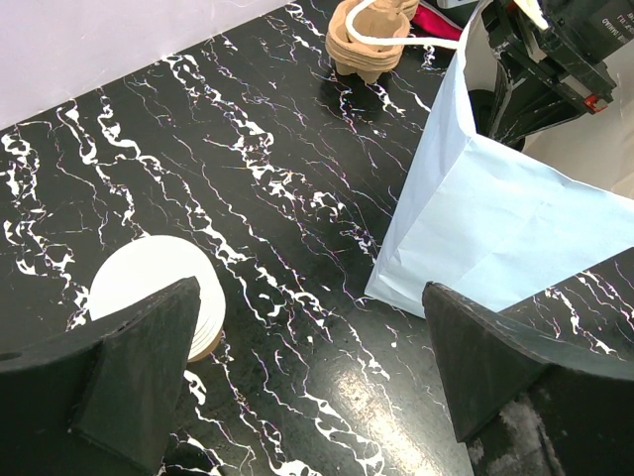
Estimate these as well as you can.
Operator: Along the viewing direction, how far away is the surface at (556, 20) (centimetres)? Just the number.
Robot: 24.8
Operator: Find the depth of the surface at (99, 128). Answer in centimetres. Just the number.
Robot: 49.5
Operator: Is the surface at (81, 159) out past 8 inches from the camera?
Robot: Yes.
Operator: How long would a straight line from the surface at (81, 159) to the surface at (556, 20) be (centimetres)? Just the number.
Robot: 50.3
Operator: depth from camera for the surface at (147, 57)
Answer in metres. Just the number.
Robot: 0.538
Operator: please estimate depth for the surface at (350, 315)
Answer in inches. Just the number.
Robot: 16.7
